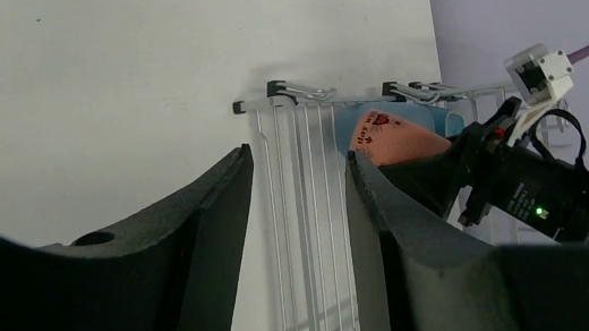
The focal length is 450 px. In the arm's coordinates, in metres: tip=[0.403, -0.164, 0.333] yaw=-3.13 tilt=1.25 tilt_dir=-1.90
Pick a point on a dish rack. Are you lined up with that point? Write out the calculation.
Dish rack: pixel (300, 163)
Spot straight below the gripper: (43, 183)
Offset right in the picture ~ 0.274 m
Offset up in the picture ~ 0.036 m
Picture right, in the arm's axes = (cos(yaw), sin(yaw)) = (cos(-3.13), sin(-3.13)) = (-1.000, -0.012)
Picture up, in the arm's axes = (-sin(yaw), cos(yaw)) = (0.012, -1.000)
Move = offset right * picture right + offset up * picture up = 0.274 * (-1.000, -0.012) + 0.036 * (0.012, -1.000) = (-0.274, -0.039) m
New position = tip + move = (0.403, -0.164) + (-0.274, -0.039) = (0.129, -0.203) m
Length of the move = sqrt((-0.274)**2 + (-0.039)**2) = 0.277 m
Lined up (within 0.02 m)? 0.277 >= 0.02, so no
